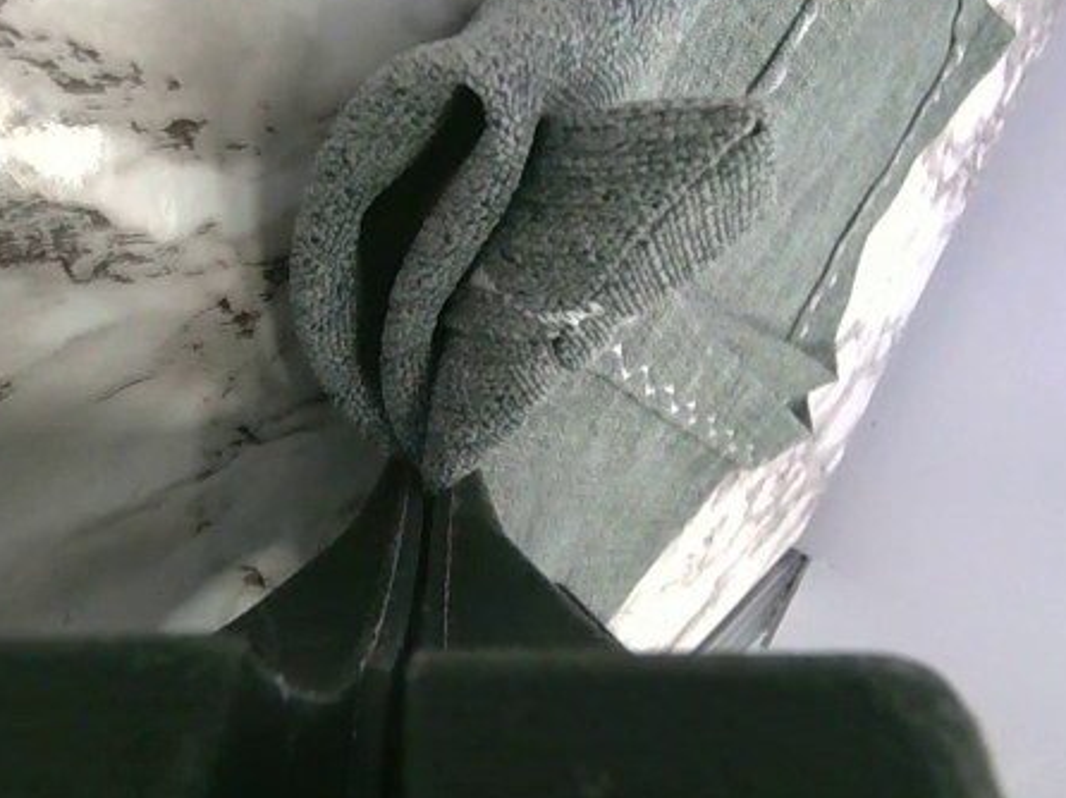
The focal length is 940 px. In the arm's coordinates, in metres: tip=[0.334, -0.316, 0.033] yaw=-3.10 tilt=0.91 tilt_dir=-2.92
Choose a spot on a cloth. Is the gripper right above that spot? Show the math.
Cloth: pixel (591, 213)
Where the gripper would land: (365, 432)
Gap right in the image: about 0.010 m
Gap up in the image: about 0.051 m
Image right, in the arm's axes = (cos(yaw), sin(yaw)) = (cos(-3.10), sin(-3.10)) = (-0.999, -0.042)
Image up, in the arm's axes = (-sin(yaw), cos(yaw)) = (0.042, -0.999)
Move = gap right * image right + gap up * image up = 0.010 * (-0.999, -0.042) + 0.051 * (0.042, -0.999) = (-0.008, -0.051) m
New position = tip + move = (0.334, -0.316) + (-0.008, -0.051) = (0.326, -0.367) m
Length of the move = sqrt((-0.008)^2 + (-0.051)^2) = 0.052 m
Lined up (within 0.02 m)? 0.052 >= 0.02, so no
